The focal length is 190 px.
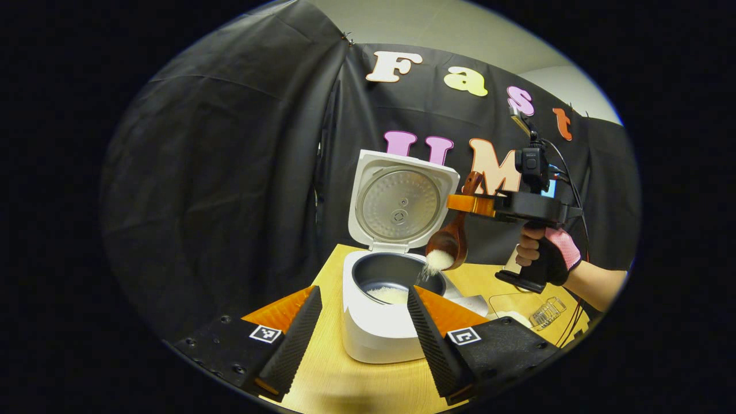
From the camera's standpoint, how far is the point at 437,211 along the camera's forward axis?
0.406 meters

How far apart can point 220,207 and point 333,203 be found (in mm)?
477

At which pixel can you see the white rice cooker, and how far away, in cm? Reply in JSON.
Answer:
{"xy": [374, 330], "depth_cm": 16.3}

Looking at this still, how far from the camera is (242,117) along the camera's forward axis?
1.152ft

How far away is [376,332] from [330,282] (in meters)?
0.349

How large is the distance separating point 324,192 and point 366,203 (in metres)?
0.453

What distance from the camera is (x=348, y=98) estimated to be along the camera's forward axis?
0.709 metres

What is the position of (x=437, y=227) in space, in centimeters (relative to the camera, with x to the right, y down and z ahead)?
(16.7, 4.6, 42.0)

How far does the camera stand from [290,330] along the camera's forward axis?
73mm

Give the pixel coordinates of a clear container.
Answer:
[517,305]

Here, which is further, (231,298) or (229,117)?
(231,298)

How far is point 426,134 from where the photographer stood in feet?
2.357

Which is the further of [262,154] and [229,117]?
[262,154]

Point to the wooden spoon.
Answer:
(451,238)

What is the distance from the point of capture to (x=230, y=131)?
0.337 m

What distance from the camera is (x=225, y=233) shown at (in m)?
0.406

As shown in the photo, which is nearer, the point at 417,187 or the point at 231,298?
the point at 417,187

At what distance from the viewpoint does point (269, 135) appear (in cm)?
48.5

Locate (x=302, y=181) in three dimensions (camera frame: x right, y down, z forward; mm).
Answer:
(-267, -130, 694)

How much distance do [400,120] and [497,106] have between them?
1.723 feet
